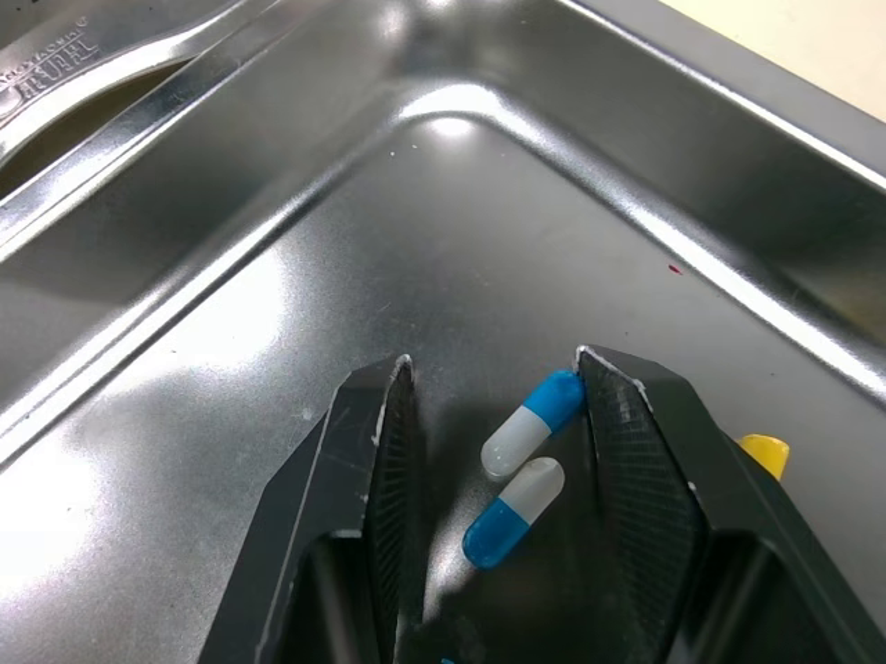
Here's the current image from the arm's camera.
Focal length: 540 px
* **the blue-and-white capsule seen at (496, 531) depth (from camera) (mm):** 92
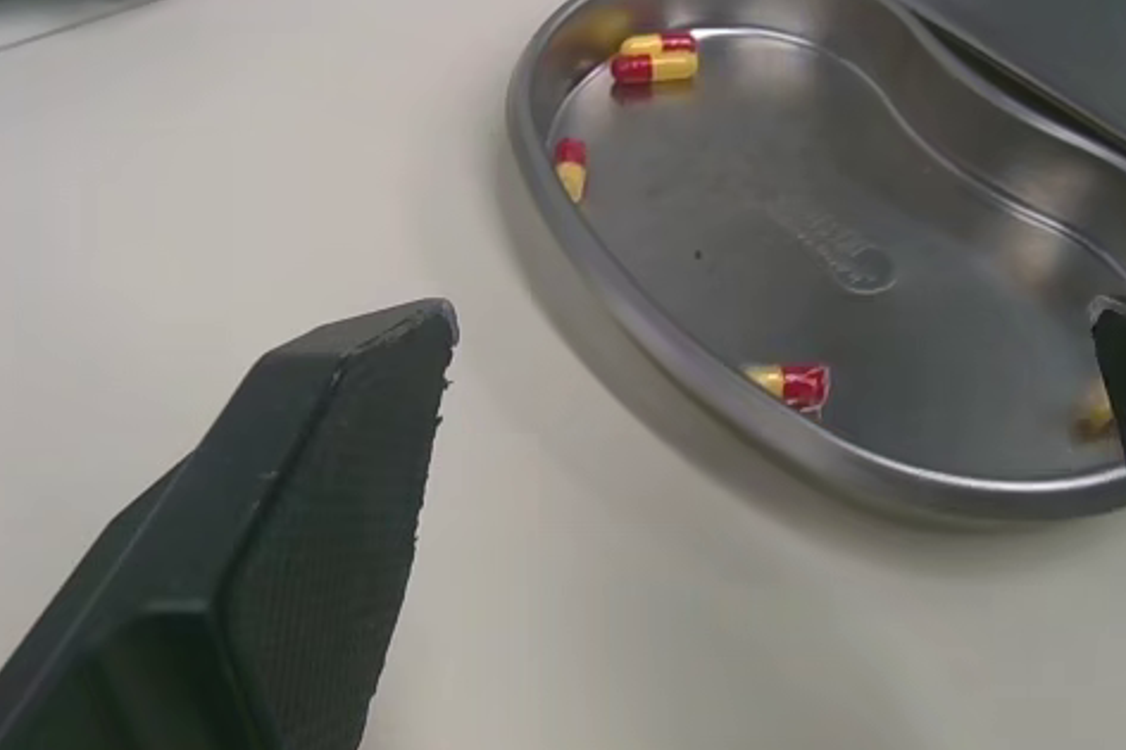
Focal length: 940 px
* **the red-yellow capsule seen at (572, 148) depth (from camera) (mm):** 224
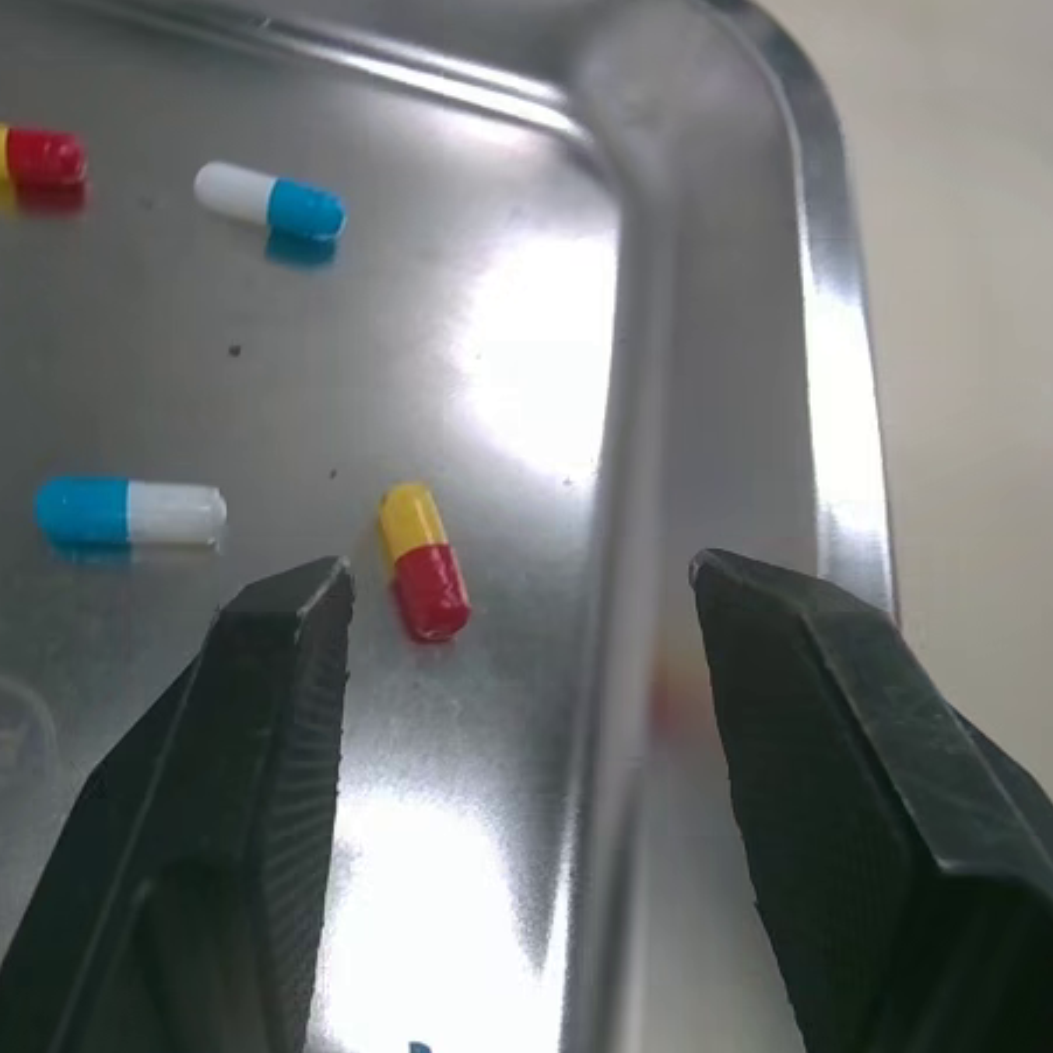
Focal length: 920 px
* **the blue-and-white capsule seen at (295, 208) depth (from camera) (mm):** 138
